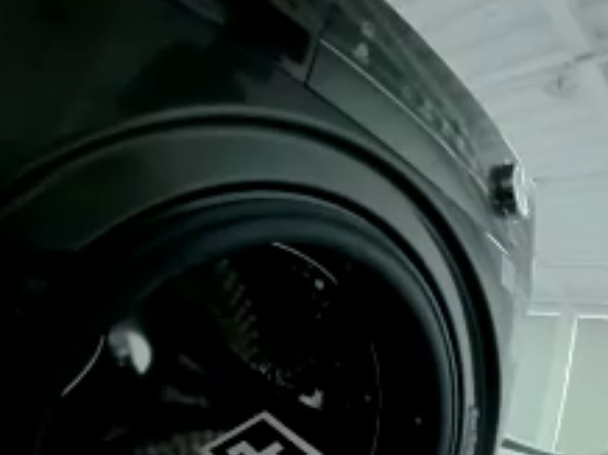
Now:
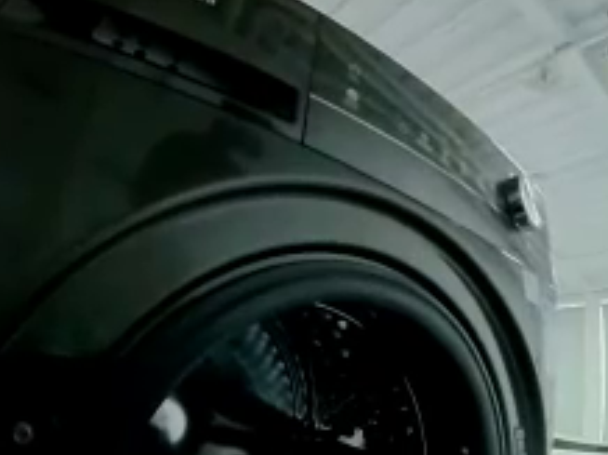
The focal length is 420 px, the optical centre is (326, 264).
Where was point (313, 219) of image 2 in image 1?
[303, 160]
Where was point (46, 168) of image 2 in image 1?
[47, 63]
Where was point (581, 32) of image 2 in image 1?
[605, 46]
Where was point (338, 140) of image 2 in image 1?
[342, 90]
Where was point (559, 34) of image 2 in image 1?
[582, 44]
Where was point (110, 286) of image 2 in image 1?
[91, 187]
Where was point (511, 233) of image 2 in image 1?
[498, 217]
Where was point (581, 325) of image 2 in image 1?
[552, 334]
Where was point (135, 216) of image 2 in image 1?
[127, 123]
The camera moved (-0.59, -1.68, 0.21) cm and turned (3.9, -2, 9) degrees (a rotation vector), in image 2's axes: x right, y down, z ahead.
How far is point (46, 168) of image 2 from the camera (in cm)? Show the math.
Same point in image 1: (47, 63)
Lens distortion: too large to triangulate
Estimated depth ≈ 17.2 cm
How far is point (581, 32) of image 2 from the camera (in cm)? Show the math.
Same point in image 1: (605, 46)
Lens distortion: too large to triangulate
Estimated depth ≈ 198.0 cm
